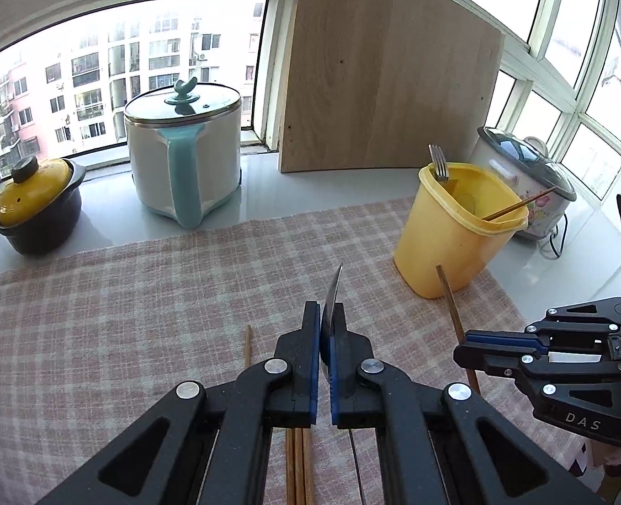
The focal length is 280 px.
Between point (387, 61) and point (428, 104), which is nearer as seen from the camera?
point (387, 61)

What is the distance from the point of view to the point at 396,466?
45 mm

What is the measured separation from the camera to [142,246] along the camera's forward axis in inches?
12.58

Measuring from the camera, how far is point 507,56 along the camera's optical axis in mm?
521

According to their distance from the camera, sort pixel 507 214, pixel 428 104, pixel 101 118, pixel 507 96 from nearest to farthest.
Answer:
pixel 507 214 < pixel 101 118 < pixel 428 104 < pixel 507 96

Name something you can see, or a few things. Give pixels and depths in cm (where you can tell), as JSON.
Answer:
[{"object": "rice cooker", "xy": [526, 183], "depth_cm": 39.1}, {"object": "yellow lid", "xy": [34, 206]}, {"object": "wooden board", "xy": [384, 96], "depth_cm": 45.3}, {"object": "metal spoon", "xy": [331, 296]}]

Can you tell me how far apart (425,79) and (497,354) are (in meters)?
0.534

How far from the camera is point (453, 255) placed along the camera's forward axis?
0.890 ft

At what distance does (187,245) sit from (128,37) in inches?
15.49

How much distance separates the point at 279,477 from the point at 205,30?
625 mm

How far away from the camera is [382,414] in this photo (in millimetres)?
65

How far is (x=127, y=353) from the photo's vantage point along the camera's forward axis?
22.7 cm

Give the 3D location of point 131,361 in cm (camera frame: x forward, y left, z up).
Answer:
(22.3, 17.8, -11.0)

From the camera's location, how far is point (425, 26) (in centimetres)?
37.4

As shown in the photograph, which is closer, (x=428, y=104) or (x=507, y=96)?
(x=428, y=104)

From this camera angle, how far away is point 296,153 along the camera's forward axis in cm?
47.0

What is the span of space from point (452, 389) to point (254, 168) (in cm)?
47.8

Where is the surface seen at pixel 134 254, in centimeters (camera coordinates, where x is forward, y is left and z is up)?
(30.8, 22.4, -0.5)
